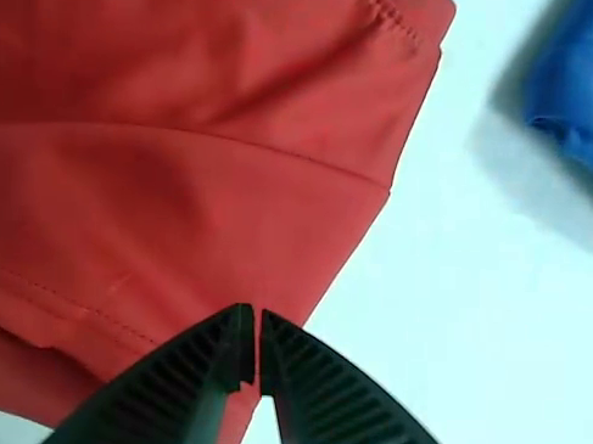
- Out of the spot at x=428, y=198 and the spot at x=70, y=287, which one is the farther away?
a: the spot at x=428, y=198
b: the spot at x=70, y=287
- a: the spot at x=428, y=198
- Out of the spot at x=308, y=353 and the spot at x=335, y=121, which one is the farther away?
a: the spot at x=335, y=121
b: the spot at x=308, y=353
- a: the spot at x=335, y=121
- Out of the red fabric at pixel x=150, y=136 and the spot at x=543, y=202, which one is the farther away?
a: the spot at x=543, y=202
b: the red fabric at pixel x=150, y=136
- a: the spot at x=543, y=202
